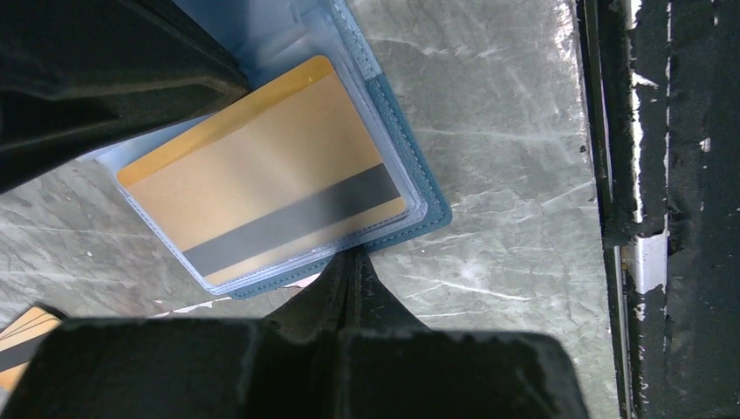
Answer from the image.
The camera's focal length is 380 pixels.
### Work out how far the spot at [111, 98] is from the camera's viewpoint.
7.4 cm.

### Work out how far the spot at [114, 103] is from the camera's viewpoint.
7.7 cm.

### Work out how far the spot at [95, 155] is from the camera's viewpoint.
13.8 cm.

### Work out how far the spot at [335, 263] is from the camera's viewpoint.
12.2 cm.

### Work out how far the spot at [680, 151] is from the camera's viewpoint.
11.6 cm.

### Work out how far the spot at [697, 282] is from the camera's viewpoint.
14.4 cm.

